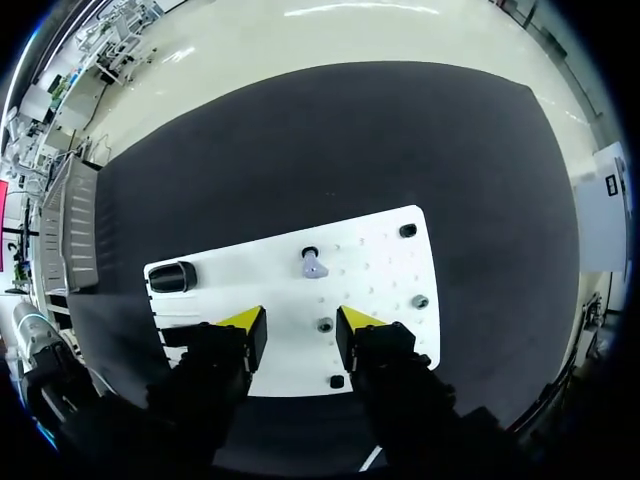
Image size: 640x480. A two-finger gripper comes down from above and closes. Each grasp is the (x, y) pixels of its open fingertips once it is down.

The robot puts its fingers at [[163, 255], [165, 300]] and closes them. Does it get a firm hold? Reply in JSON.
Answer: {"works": true}

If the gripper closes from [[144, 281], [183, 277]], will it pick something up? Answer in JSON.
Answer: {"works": false, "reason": "finger_hits_object"}

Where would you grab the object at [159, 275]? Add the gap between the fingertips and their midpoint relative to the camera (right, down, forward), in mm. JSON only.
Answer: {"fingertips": [[174, 252], [182, 301]], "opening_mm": 50, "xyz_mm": [-129, 43, 178]}

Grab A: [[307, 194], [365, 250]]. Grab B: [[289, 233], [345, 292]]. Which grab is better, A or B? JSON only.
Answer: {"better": "B", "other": "misses"}

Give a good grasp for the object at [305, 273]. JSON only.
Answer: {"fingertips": [[297, 280], [332, 249]]}

